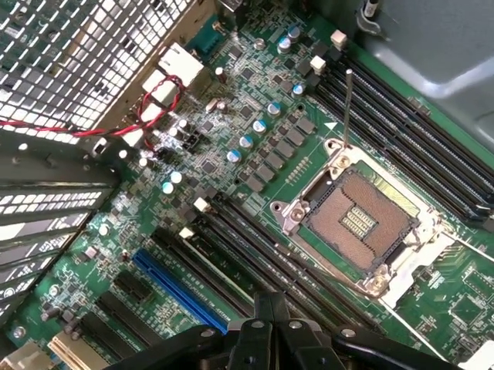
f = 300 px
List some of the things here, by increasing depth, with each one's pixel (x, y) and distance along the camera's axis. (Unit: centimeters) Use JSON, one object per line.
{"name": "black PCIe slot", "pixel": [457, 149], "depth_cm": 19.4}
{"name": "black PCIe slot", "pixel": [465, 174], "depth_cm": 19.6}
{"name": "cylindrical capacitor", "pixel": [298, 90], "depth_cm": 19.9}
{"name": "cylindrical capacitor", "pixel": [294, 31], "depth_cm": 19.9}
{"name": "cylindrical capacitor", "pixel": [220, 73], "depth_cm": 19.9}
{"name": "cylindrical capacitor", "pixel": [274, 108], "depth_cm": 20.0}
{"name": "cylindrical capacitor", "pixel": [284, 45], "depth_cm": 20.0}
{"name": "cylindrical capacitor", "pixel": [259, 126], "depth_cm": 20.1}
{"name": "cylindrical capacitor", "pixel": [246, 141], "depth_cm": 20.1}
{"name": "cylindrical capacitor", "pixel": [235, 156], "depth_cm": 20.2}
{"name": "cylindrical capacitor", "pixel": [174, 132], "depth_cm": 20.2}
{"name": "black PCIe slot", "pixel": [201, 273], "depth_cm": 20.4}
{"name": "blue PCIe slot", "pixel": [142, 259], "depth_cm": 20.6}
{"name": "cylindrical capacitor", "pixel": [167, 188], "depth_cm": 20.7}
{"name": "black PCIe slot", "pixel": [91, 324], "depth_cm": 20.9}
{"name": "black PCIe slot", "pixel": [112, 306], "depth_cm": 20.9}
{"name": "green motherboard", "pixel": [262, 144], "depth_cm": 21.0}
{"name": "cylindrical capacitor", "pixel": [53, 312], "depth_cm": 21.5}

